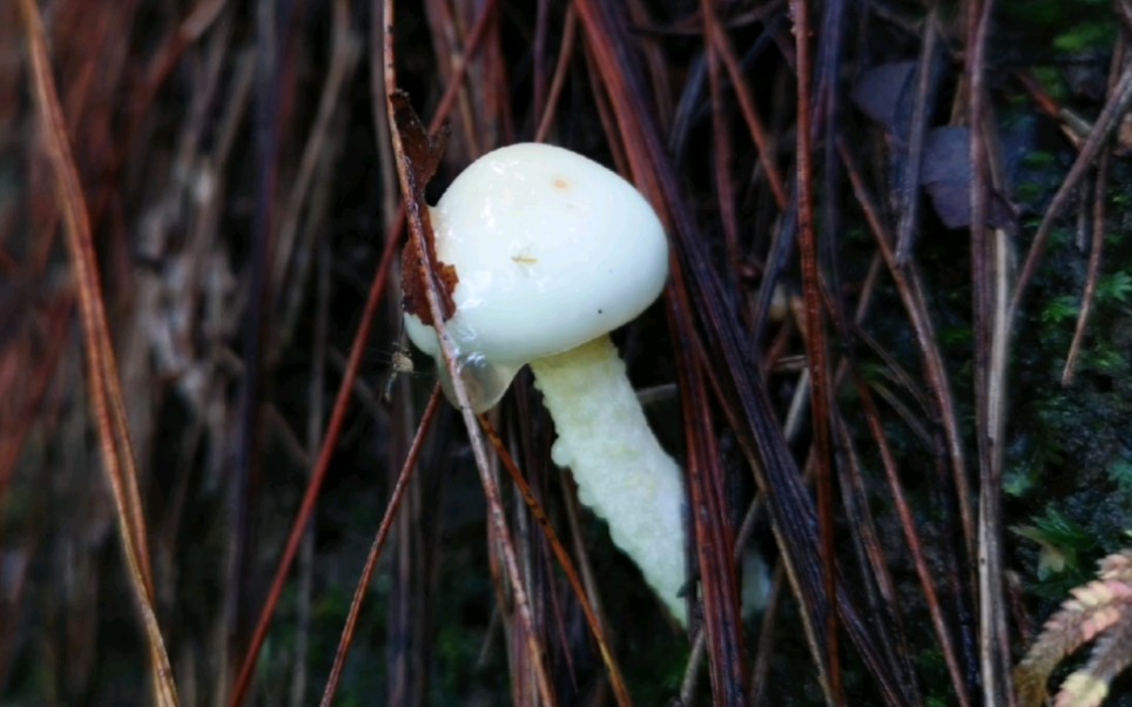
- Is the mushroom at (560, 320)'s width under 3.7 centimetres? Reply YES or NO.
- YES
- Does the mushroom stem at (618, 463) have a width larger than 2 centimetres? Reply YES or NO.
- NO
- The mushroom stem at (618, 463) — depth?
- Its depth is about 12.4 centimetres.
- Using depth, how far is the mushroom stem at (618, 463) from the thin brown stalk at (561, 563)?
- Best guess: 1.3 centimetres.
